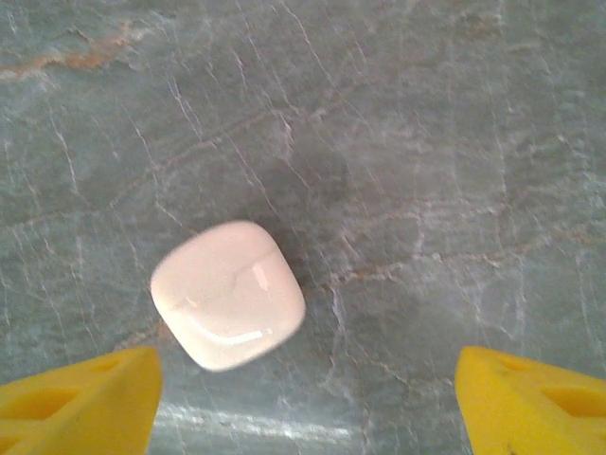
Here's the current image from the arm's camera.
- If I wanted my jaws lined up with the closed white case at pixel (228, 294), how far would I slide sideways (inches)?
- left 1.0 in
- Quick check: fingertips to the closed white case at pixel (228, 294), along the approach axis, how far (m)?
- 0.030 m
